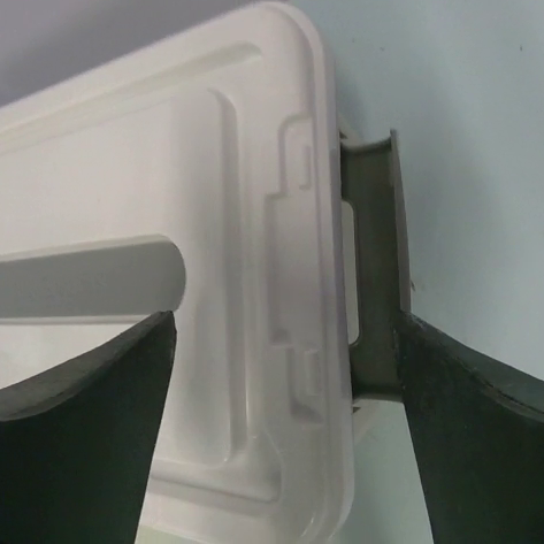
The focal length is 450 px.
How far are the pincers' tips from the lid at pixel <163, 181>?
3.6in

